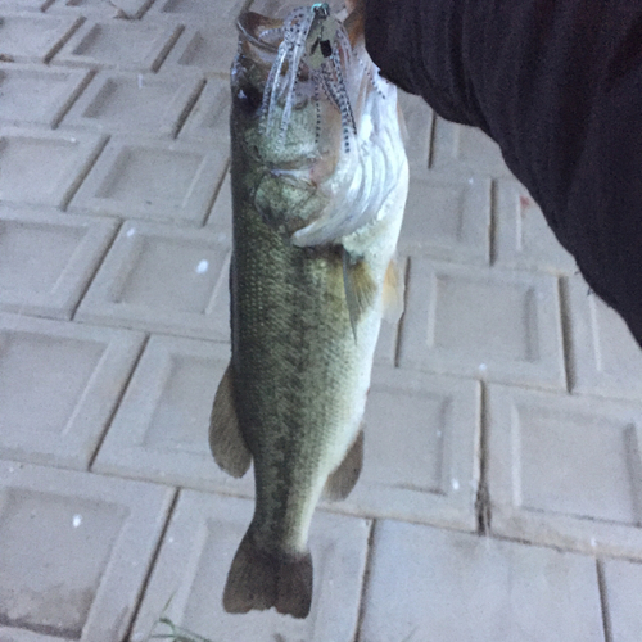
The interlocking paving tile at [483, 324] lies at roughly 36.5 in from the camera.
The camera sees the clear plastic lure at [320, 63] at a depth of 20.8 in.
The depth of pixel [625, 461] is 32.6 in.
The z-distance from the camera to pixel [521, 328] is 36.3 in.
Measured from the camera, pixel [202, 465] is 32.9 in away.
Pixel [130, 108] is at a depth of 46.8 in.
